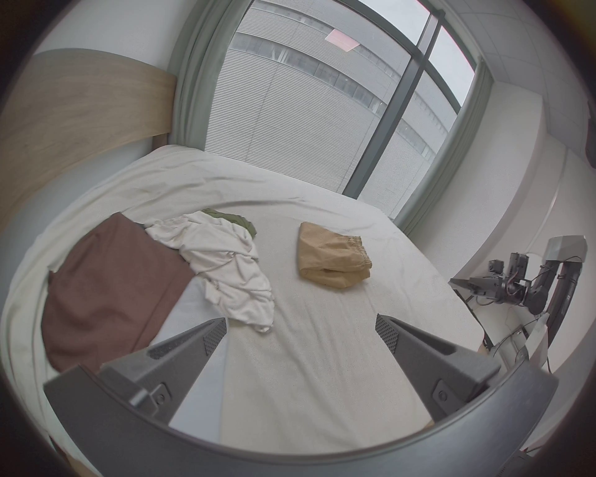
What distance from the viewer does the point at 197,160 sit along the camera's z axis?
2.476 ft

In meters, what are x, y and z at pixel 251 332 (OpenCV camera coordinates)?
(-0.084, 0.171, 0.262)

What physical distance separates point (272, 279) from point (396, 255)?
0.733 meters

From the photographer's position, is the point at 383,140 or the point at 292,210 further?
the point at 383,140

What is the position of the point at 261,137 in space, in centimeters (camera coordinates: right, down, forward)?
(-27.3, -76.1, 107.2)

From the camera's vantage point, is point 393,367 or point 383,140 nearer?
point 393,367

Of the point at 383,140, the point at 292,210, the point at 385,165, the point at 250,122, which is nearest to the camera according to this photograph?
the point at 292,210

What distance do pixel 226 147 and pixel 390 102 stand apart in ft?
4.833

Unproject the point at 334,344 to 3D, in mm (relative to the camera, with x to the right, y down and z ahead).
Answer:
(78, 225, 301)

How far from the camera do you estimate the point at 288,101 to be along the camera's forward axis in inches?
37.53

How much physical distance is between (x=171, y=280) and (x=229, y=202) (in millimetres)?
376

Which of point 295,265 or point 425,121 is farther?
point 425,121

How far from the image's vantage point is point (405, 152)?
1267 millimetres

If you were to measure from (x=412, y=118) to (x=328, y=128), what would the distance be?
2.755ft

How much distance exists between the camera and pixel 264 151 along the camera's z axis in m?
1.138

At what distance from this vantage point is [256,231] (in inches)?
19.22

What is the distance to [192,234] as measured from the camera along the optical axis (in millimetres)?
312

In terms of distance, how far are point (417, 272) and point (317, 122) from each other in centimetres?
125.0

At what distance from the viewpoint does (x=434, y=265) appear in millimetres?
1497

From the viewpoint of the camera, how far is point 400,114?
100.8cm

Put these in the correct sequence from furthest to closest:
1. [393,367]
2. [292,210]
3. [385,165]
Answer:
[385,165]
[292,210]
[393,367]

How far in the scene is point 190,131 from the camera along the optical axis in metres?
0.827

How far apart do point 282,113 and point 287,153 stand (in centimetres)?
31.4
